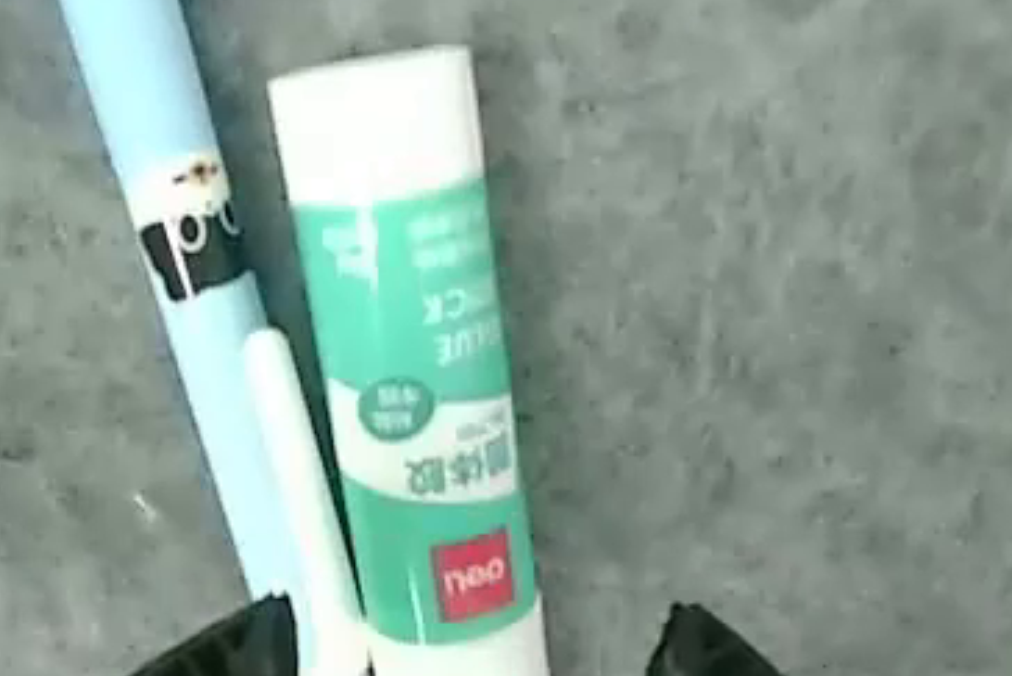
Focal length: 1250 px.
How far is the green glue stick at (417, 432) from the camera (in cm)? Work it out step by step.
Real span ≈ 1.9 cm
Endpoints: (336, 444), (512, 420)
Apparent span = sqrt((512 - 336)^2 + (444 - 420)^2) = 178 px
Depth = focal length * real span / apparent span = 1250 * 1.9 / 178 = 13.3 cm
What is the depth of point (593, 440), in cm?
14.4
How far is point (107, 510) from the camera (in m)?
0.146
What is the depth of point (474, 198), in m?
0.127
